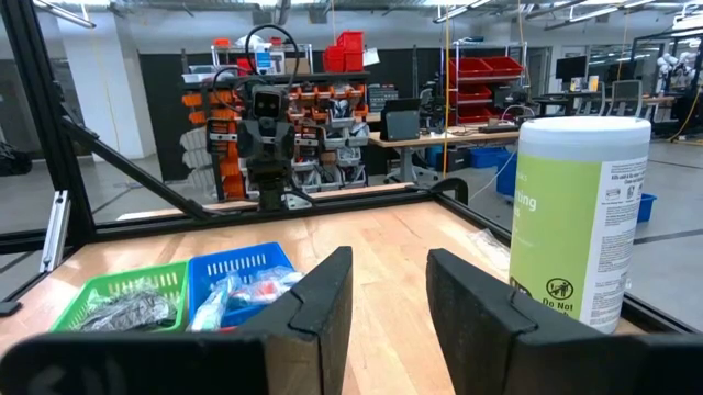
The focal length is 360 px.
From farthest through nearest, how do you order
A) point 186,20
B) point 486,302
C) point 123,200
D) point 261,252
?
point 186,20 > point 123,200 > point 261,252 > point 486,302

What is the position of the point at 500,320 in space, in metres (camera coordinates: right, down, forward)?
(0.026, 0.021, 0.063)

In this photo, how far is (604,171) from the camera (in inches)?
11.78

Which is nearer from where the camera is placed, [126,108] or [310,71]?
[310,71]

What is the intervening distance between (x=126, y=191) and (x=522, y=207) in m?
3.719

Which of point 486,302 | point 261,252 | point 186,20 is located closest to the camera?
point 486,302

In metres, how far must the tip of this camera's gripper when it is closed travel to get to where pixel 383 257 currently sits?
0.445

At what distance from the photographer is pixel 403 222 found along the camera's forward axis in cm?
67.9

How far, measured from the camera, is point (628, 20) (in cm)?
454.8

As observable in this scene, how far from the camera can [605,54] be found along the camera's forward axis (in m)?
4.664

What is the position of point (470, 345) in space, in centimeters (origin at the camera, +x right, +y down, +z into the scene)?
(2.5, 3.0, 7.5)

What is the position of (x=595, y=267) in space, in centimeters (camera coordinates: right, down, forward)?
(22.2, 6.0, 32.5)

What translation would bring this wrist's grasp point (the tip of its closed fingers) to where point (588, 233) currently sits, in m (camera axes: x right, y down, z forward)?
(0.200, 0.010, 0.209)

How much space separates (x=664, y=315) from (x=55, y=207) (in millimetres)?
855

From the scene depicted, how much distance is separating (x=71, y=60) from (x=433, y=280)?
539.0cm

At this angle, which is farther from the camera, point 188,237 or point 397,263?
point 188,237

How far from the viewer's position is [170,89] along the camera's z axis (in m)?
3.456

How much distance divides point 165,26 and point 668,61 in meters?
6.047

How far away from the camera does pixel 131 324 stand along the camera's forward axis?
1.244 feet

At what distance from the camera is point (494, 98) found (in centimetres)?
355.9

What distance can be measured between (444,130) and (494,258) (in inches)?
70.69

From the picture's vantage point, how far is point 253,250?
457 millimetres

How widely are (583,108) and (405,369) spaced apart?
4249 millimetres

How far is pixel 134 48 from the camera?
423.3 cm

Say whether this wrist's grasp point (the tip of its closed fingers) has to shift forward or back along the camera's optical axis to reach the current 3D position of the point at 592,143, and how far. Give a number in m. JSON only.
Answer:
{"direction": "forward", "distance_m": 0.185}

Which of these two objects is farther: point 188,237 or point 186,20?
point 186,20

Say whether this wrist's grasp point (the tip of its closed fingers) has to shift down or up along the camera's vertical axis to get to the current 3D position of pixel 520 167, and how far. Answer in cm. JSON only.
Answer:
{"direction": "up", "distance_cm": 5.3}
